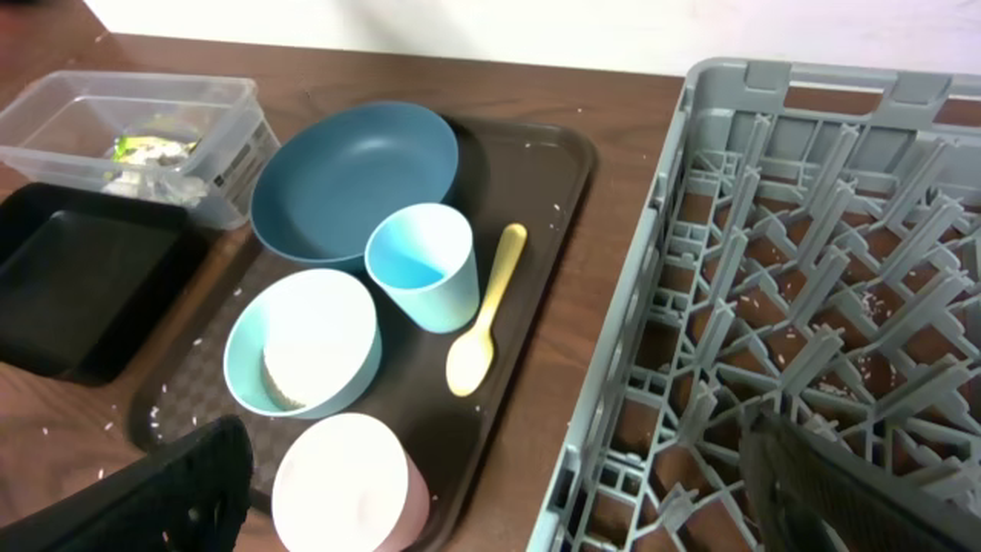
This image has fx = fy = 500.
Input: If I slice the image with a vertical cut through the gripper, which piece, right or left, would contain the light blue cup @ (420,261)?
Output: left
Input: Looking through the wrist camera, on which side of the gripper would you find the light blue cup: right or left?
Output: left
